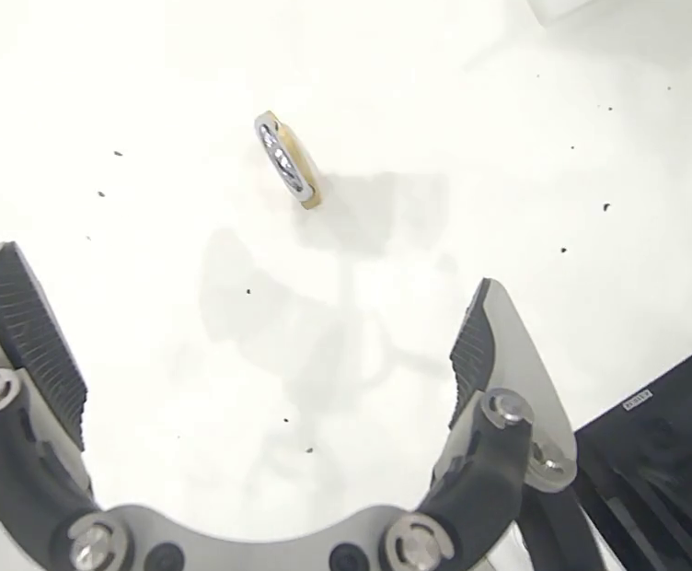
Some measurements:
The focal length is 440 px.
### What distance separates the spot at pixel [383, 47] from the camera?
About 7.9 in

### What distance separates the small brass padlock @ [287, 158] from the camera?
About 5.9 in

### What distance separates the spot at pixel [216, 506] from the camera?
About 10.0 in

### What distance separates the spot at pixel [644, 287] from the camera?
About 8.9 in

